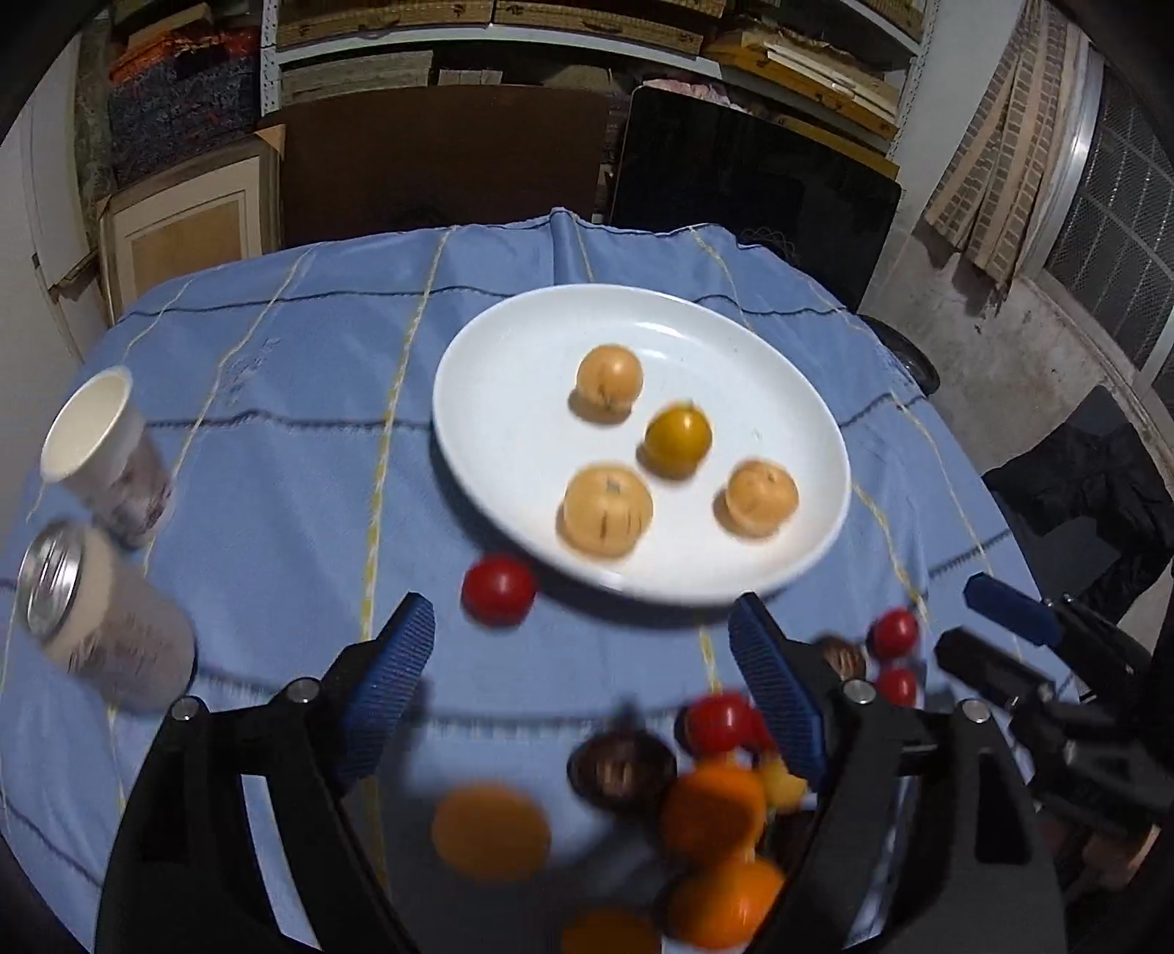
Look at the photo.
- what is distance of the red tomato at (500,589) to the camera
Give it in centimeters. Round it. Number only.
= 18
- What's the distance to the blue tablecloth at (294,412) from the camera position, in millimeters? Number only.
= 249
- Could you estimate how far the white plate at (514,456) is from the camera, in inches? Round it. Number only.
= 10
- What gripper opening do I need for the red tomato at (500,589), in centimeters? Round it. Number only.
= 3
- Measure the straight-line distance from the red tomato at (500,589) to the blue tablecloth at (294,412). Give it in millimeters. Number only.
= 190
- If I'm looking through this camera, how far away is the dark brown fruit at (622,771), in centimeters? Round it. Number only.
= 14
